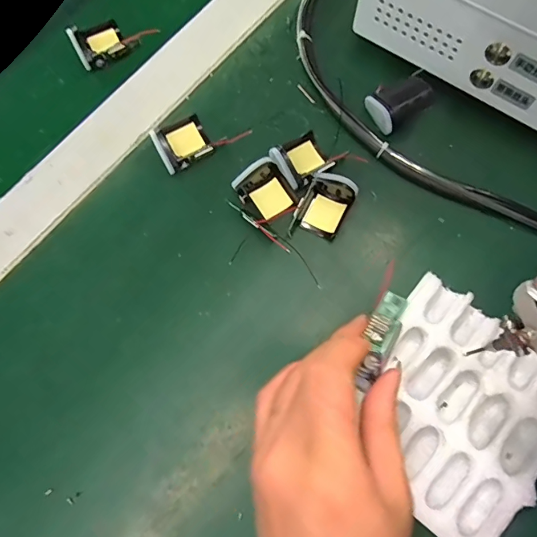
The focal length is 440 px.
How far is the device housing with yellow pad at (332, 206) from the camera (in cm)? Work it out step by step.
Opposite edges: (340, 175), (314, 232)
Actual size ≈ 4.6 cm
Size in pixels = √((340 - 314)² + (232 - 175)²) = 63 px
Depth = focal length × actual size / size in pixels = 440 × 4.6 / 63 = 32.1 cm
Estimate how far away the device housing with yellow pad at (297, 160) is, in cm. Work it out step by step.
Opposite edges: (271, 147), (301, 188)
Actual size ≈ 3.9 cm
Size in pixels = √((301 - 271)² + (188 - 147)²) = 51 px
Depth = focal length × actual size / size in pixels = 440 × 3.9 / 51 = 33.6 cm
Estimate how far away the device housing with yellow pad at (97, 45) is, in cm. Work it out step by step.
Opposite edges: (84, 67), (139, 41)
Actual size ≈ 5.3 cm
Size in pixels = √((139 - 84)² + (67 - 41)²) = 61 px
Depth = focal length × actual size / size in pixels = 440 × 5.3 / 61 = 38.2 cm
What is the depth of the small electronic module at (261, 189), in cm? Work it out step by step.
Opposite edges: (248, 165), (281, 215)
Actual size ≈ 4.5 cm
Size in pixels = √((281 - 248)² + (215 - 165)²) = 60 px
Depth = focal length × actual size / size in pixels = 440 × 4.5 / 60 = 33.0 cm
